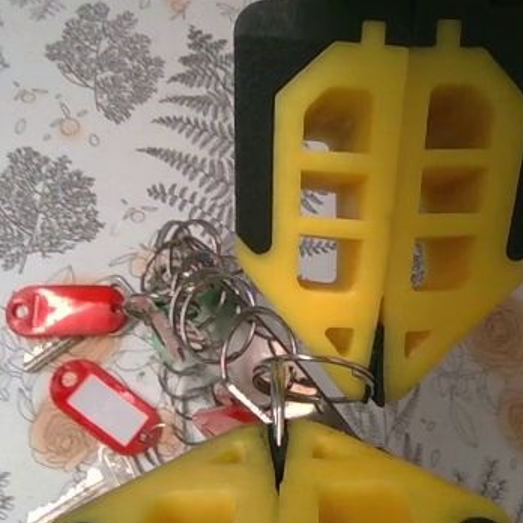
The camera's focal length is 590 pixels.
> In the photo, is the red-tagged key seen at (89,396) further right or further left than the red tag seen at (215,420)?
left
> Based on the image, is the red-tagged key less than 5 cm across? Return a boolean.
true
